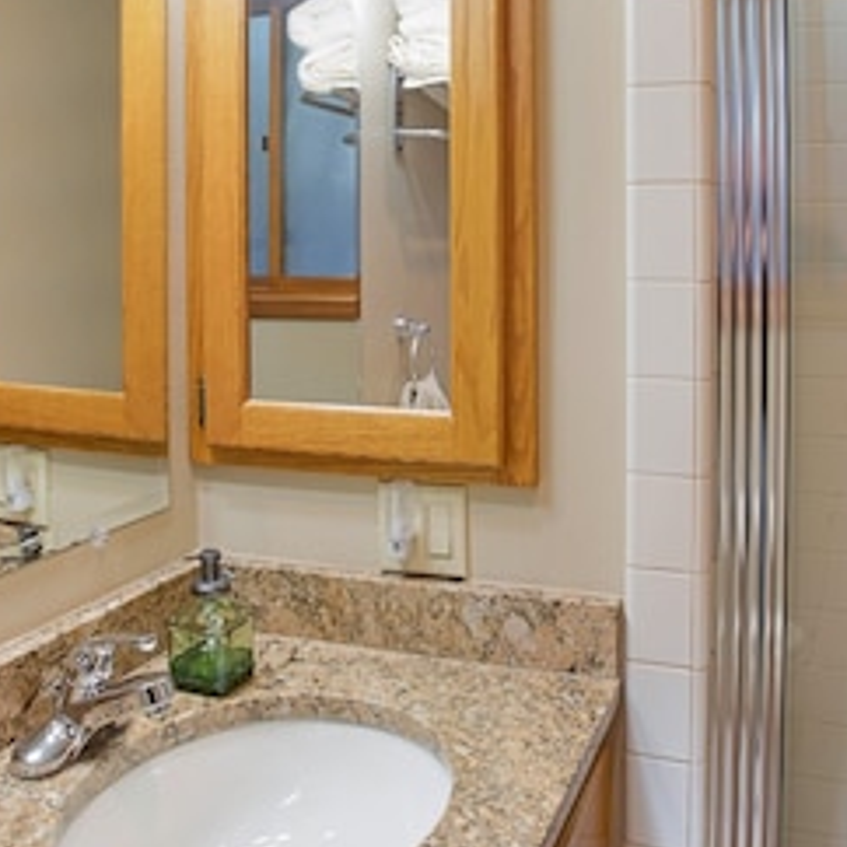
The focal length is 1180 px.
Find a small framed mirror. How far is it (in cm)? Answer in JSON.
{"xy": [372, 106], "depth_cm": 127.5}
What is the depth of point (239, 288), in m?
1.315
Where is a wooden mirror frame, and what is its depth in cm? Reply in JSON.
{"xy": [474, 110], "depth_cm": 122.0}
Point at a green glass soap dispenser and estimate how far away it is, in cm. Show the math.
Pixel: (211, 635)
Edge pixels: (211, 694), (215, 551)
Span in the image = √((215 - 211)² + (694 - 551)²) = 143 px
True span ≈ 14.3 cm
Distance = focal length × true span / span in the image = 1180 × 14.3 / 143 = 118.0 cm
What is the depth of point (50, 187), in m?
1.192
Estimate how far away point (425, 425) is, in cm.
125.5
